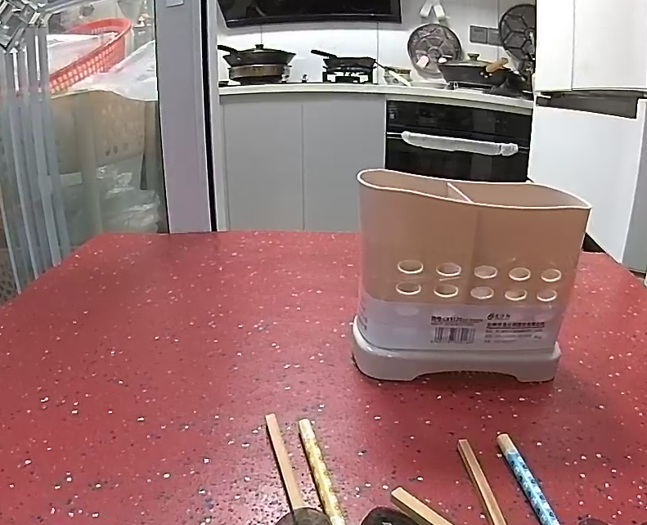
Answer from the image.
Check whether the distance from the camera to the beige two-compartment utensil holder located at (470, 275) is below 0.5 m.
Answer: yep
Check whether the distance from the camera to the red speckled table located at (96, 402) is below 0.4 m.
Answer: yep
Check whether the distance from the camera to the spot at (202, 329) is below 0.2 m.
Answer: nope
